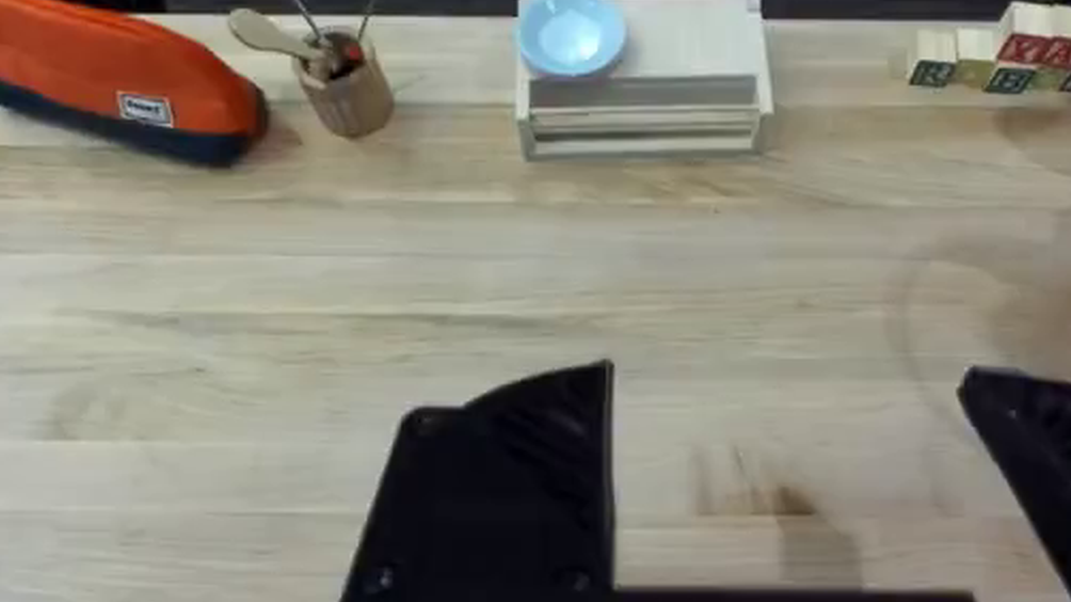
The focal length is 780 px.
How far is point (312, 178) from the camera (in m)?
0.597
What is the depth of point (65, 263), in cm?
56.9
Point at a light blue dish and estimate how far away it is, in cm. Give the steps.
Location: (572, 30)
Edges: (517, 32), (626, 32)
Size in pixels = 626 - 517 = 109 px
Physical size ~ 7.9 cm
Depth = focal length * physical size / size in pixels = 780 * 7.9 / 109 = 56.5 cm
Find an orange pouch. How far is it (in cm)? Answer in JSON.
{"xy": [103, 71], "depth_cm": 55.1}
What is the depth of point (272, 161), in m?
0.603
